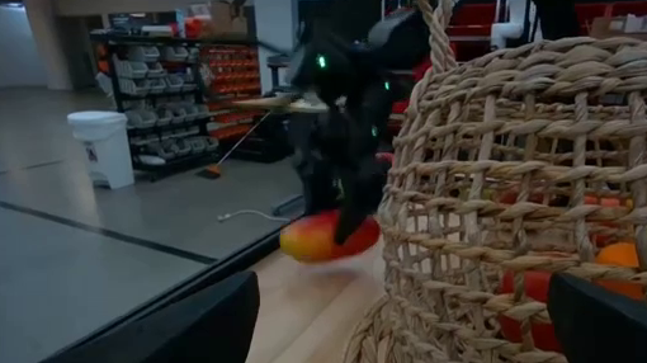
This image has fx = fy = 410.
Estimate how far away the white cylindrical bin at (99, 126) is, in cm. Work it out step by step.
True span ≈ 51.4 cm
Edge pixels: (96, 112), (105, 184)
Span in pixels = sqrt((105 - 96)^2 + (184 - 112)^2) = 73 px
Distance from the camera = focal length * true span / span in pixels = 410 * 51.4 / 73 = 288.7 cm
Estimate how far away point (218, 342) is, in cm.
8.3
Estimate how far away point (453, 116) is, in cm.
20.2
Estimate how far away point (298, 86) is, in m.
0.450
